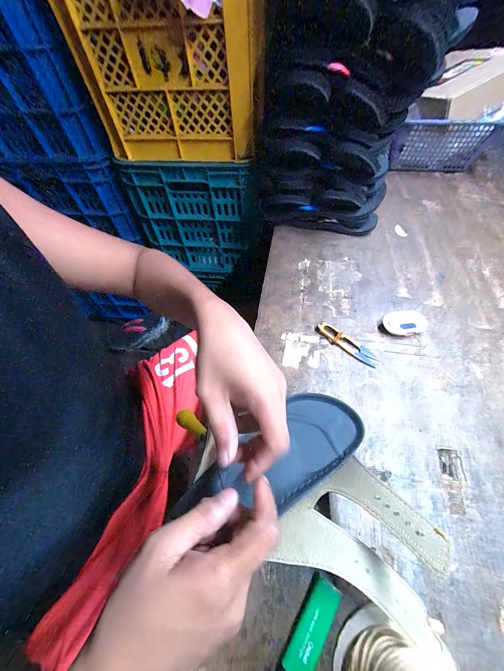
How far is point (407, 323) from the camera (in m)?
0.378
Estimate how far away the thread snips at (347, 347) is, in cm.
37.7
